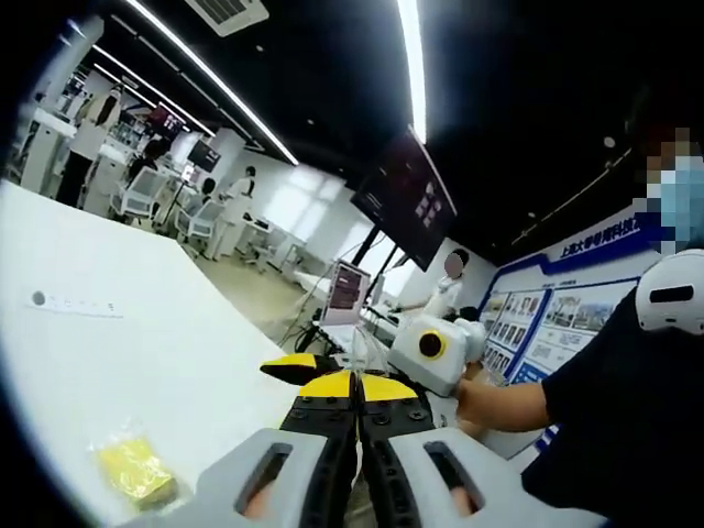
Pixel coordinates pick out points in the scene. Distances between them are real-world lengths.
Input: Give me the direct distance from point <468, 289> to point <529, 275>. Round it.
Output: Best guess: 1.8 metres.
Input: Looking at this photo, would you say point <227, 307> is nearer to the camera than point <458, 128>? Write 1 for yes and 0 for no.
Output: 1
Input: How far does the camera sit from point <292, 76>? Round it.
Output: Around 2.3 metres.
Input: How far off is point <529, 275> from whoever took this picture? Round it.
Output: Estimated at 2.5 metres.
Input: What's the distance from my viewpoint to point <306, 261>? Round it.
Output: That's 4.8 metres.
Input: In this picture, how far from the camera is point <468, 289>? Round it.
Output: Roughly 4.2 metres.
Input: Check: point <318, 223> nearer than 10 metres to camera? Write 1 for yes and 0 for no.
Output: 1
